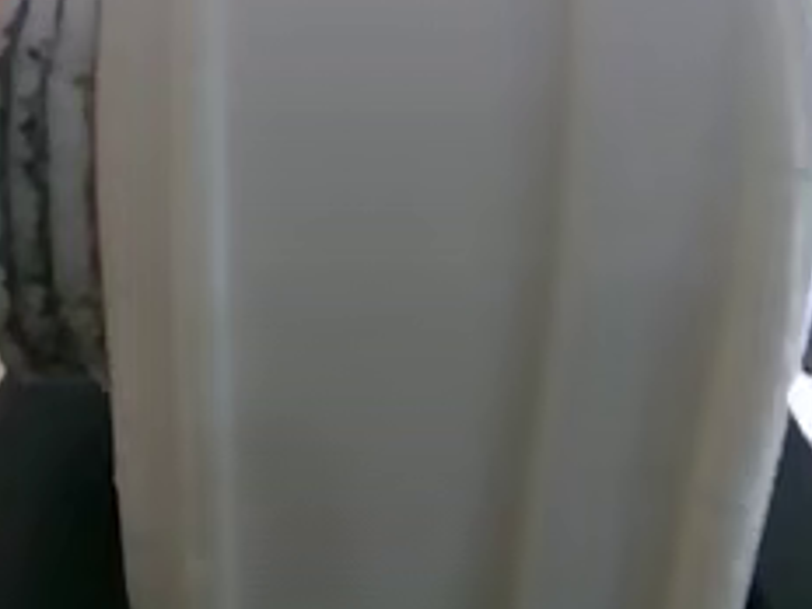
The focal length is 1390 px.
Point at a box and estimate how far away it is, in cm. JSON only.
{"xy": [453, 264], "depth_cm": 5.8}
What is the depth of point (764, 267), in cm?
5.7
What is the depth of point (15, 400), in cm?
7.9
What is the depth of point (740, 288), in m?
0.057
